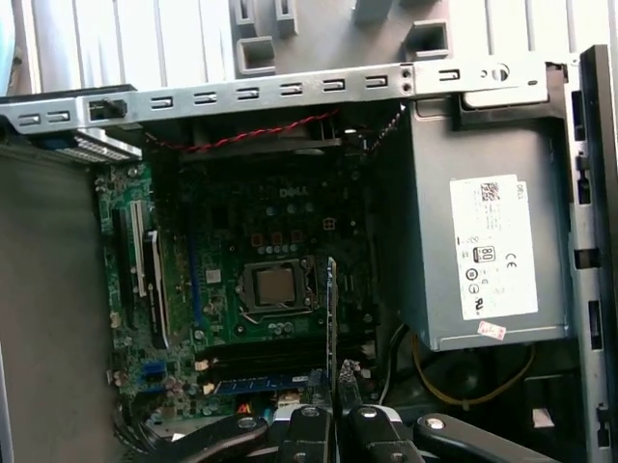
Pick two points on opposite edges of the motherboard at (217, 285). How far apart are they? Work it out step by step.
Real size ≈ 24.5 cm
Edges: (108, 293), (373, 274)
Size in the image = √((373 - 108)² + (293 - 274)²) = 266 px
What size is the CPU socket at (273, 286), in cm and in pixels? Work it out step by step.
Real size ≈ 6.9 cm
Edges: (239, 289), (315, 283)
Size in the image = √((315 - 239)² + (289 - 283)²) = 76 px
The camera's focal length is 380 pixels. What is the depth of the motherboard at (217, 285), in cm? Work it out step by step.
Distance from the camera = focal length · real size / size in the image = 380 · 24.5 / 266 = 35.0 cm
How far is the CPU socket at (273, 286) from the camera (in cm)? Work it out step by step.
Distance from the camera = focal length · real size / size in the image = 380 · 6.9 / 76 = 34.5 cm
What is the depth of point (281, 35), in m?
0.355
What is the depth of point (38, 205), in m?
0.278
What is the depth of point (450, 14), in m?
0.358
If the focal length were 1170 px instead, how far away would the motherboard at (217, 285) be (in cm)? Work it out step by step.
Distance from the camera = focal length · real size / size in the image = 1170 · 24.5 / 266 = 107.8 cm
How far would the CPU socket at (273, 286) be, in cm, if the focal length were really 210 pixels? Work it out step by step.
Distance from the camera = focal length · real size / size in the image = 210 · 6.9 / 76 = 19.1 cm
